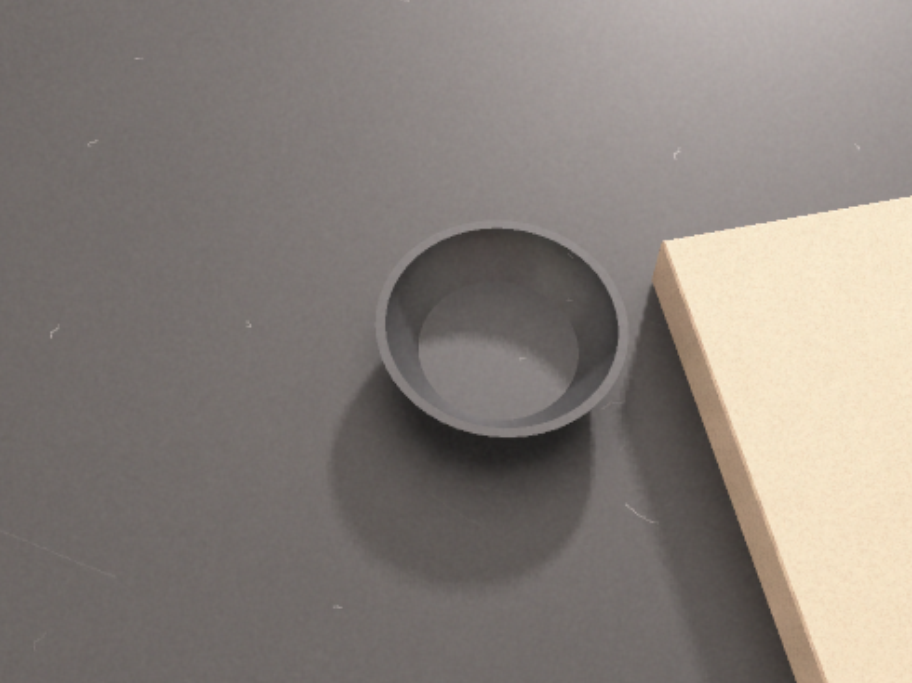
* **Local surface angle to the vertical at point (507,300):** 90°
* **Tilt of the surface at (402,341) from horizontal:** 50°
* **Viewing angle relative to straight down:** 31°
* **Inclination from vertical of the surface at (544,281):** 45°
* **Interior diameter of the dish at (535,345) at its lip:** 7 centimeters
